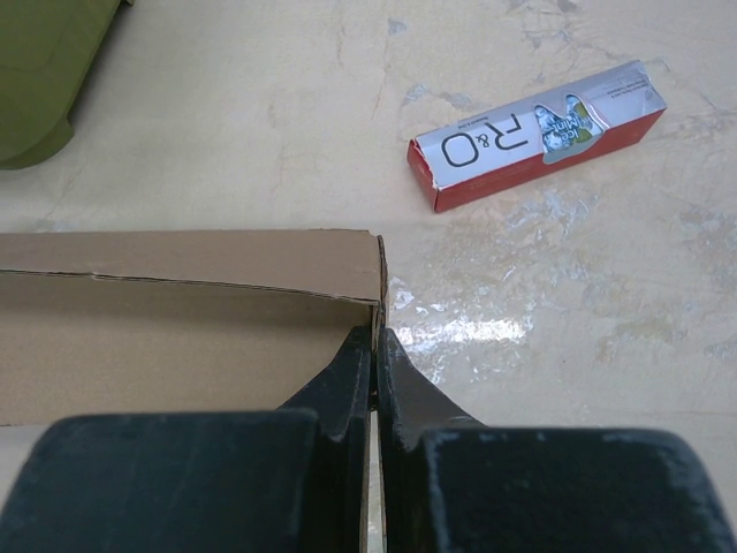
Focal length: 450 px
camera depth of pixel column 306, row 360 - 15.2 centimeters
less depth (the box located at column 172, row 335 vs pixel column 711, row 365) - the box located at column 172, row 335
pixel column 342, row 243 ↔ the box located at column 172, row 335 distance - 6.7 centimeters
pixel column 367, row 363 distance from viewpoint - 11.0 centimeters
